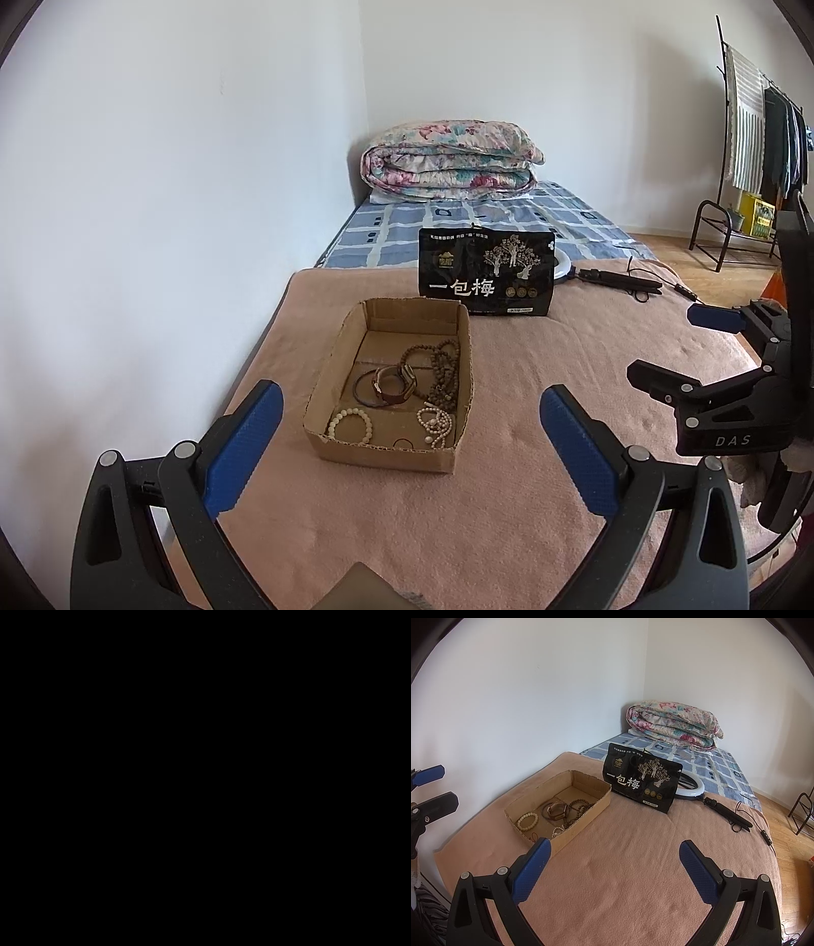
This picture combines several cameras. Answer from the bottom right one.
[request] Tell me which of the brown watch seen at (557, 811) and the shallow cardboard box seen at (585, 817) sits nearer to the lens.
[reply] I'd say the shallow cardboard box.
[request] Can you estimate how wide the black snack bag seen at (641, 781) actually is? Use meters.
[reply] 0.149 m wide.
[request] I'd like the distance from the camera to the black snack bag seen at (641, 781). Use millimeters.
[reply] Somewhere near 450 mm.
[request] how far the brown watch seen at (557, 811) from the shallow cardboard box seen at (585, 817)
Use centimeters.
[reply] Around 11.0 cm, point to point.
